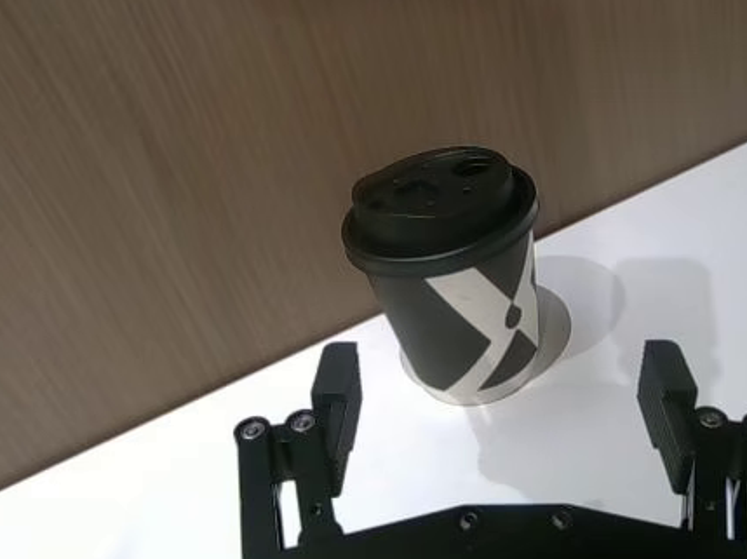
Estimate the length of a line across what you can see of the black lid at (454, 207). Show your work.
True size ~ 8.3 cm
Opposite edges: (344, 235), (533, 188)
Size in the image = sqrt((533 - 344)**2 + (235 - 188)**2) = 195 px
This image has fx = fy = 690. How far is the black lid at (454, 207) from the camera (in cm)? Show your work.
Depth = focal length * true size / size in the image = 690 * 8.3 / 195 = 29.4 cm
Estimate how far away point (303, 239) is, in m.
0.37
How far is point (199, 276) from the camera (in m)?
0.35
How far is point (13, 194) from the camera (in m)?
0.30
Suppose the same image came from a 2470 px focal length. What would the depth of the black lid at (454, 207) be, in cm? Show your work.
Depth = focal length * true size / size in the image = 2470 * 8.3 / 195 = 105.1 cm
